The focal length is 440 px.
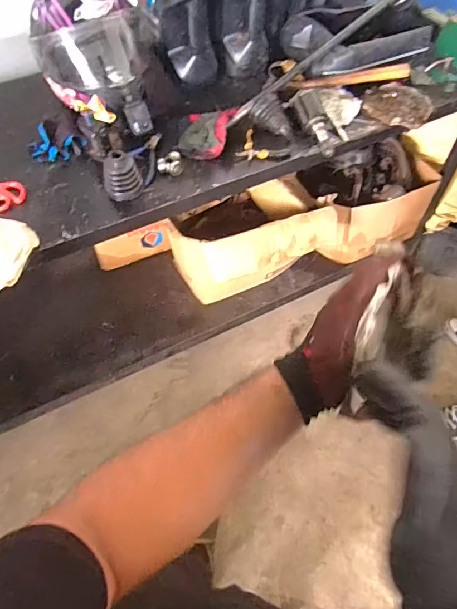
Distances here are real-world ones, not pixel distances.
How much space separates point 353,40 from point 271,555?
1473 millimetres

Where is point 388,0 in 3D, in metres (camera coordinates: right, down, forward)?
(0.426, -0.812, 1.114)

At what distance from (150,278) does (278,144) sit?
0.76 m

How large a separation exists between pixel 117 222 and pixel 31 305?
29.54 inches

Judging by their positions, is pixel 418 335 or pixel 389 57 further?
pixel 389 57

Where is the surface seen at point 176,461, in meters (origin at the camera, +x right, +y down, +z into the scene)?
(-0.042, 0.126, 0.368)

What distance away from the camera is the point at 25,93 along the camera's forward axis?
1185 millimetres

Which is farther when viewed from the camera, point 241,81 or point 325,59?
point 241,81

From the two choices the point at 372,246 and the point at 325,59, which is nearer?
the point at 325,59

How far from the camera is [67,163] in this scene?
3.268ft

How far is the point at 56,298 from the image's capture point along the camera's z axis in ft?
4.96

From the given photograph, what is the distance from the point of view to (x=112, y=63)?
102.5 cm

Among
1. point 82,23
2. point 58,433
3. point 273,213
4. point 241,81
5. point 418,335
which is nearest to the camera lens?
point 418,335

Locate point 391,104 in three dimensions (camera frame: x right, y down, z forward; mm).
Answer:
(410, -505, 1071)

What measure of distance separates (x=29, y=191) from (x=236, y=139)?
1.546 feet

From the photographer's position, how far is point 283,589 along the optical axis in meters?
1.35

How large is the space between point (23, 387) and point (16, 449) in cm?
30.1

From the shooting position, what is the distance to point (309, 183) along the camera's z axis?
1573 mm

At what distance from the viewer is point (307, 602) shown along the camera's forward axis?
4.336 feet

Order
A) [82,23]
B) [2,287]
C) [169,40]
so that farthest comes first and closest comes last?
[169,40], [82,23], [2,287]

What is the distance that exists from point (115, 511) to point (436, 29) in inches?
54.01

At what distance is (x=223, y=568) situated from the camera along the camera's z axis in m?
1.38

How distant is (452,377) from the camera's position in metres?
1.69
